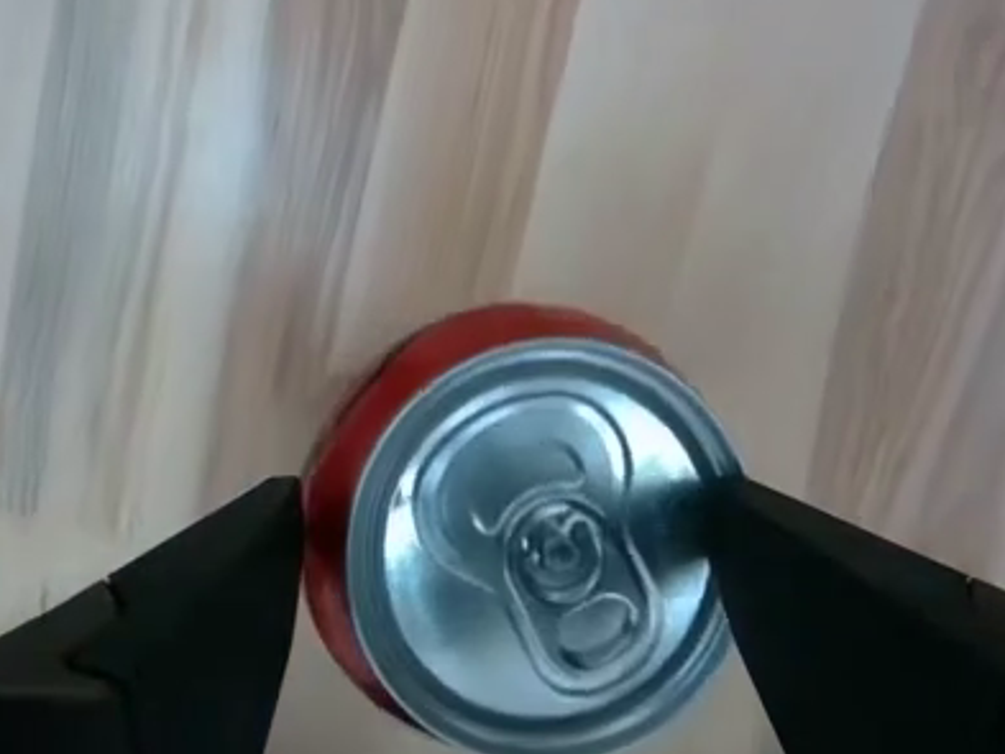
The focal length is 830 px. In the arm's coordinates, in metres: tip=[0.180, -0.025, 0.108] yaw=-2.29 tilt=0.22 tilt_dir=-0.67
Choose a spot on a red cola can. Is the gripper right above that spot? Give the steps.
Red cola can: at (538, 553)
Spot straight below the gripper: (506, 515)
Error right in the image ≈ 0.004 m
Error up in the image ≈ -0.005 m
Image right, in the arm's axes = (cos(yaw), sin(yaw)) = (cos(-2.29), sin(-2.29)) = (-0.659, -0.752)
Image up, in the arm's axes = (-sin(yaw), cos(yaw)) = (0.752, -0.659)
Move = error right × image right + error up × image up = 0.004 × (-0.659, -0.752) + (-0.005) × (0.752, -0.659) = (-0.006, 0.000) m
Target = tip + move = (0.180, -0.025) + (-0.006, 0.000) = (0.174, -0.025) m
Length of the move = √((-0.006)² + 0.000²) = 0.006 m
Lined up (within 0.02 m)? 0.006 < 0.02, so yes
